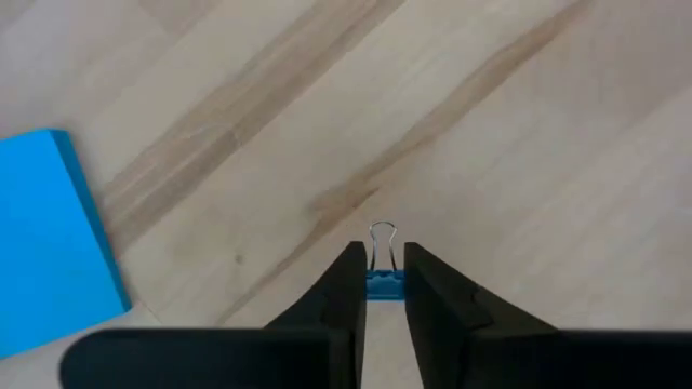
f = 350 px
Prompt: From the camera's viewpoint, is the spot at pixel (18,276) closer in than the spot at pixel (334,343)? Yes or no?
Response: no

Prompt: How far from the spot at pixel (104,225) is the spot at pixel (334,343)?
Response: 137 millimeters

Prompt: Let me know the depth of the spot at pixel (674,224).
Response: 135 millimeters

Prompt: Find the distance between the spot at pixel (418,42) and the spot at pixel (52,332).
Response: 178 millimeters

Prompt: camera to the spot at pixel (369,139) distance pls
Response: 135 millimeters

